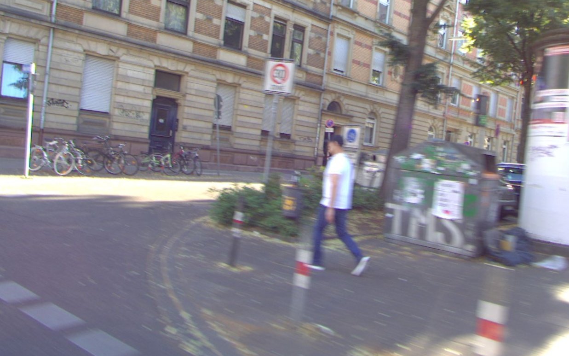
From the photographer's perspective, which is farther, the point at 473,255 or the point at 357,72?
the point at 357,72

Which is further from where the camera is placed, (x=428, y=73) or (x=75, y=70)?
(x=75, y=70)

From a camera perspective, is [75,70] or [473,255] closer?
[473,255]

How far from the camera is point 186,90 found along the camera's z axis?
20.2 meters

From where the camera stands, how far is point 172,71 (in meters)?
19.8

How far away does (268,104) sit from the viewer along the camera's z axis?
23.1 m

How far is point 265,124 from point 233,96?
2251 millimetres

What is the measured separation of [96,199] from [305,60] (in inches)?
629

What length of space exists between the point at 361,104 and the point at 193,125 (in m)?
10.8

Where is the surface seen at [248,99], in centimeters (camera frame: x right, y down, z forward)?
(-169, -364, 2207)

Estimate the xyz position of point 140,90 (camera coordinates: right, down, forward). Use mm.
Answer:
(-5773, -3413, 19035)

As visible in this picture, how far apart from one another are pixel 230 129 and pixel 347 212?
16857 millimetres

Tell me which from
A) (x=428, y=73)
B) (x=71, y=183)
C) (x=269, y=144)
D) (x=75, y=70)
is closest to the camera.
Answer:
(x=428, y=73)

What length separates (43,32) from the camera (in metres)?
16.8

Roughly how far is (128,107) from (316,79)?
1006 cm

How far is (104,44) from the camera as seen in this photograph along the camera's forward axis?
18.0m

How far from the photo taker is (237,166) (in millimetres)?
21960

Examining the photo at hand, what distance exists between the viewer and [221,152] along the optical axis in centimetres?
2146

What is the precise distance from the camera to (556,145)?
26.0ft

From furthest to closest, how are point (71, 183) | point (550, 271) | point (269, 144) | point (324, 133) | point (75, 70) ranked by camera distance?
point (324, 133), point (269, 144), point (75, 70), point (71, 183), point (550, 271)

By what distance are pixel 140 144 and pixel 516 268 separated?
625 inches

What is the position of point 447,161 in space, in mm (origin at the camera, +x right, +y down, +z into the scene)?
(2637, -250, 7092)

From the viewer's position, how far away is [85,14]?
57.4 feet
